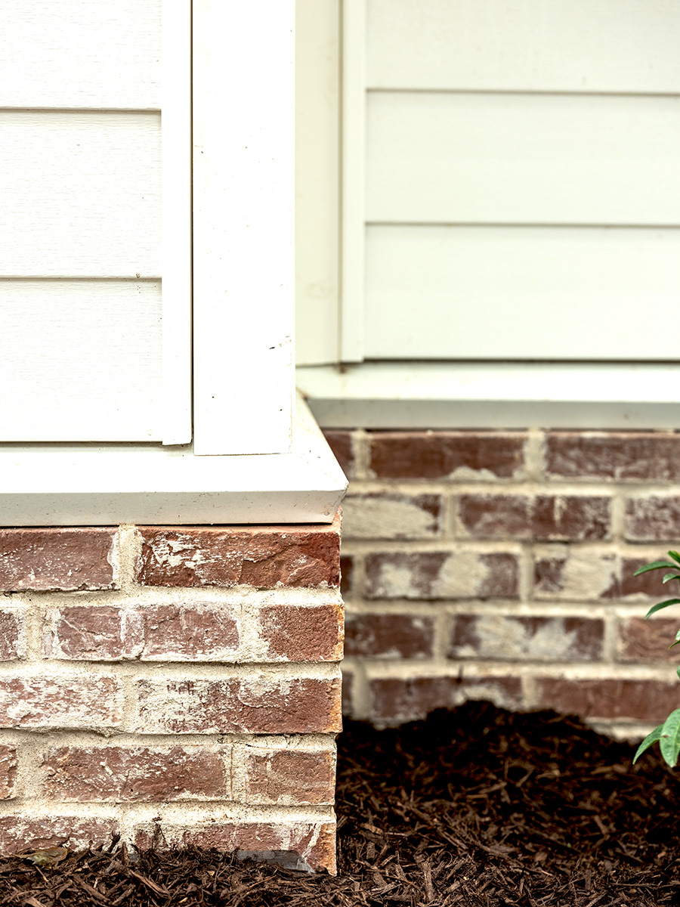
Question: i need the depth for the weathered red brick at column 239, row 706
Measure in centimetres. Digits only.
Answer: 119.9

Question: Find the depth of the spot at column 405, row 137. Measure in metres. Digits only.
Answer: 1.572

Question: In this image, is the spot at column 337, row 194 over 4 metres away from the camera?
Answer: no

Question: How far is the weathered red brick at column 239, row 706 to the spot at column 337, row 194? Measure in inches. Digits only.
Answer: 27.7

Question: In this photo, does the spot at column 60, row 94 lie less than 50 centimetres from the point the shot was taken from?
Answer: no

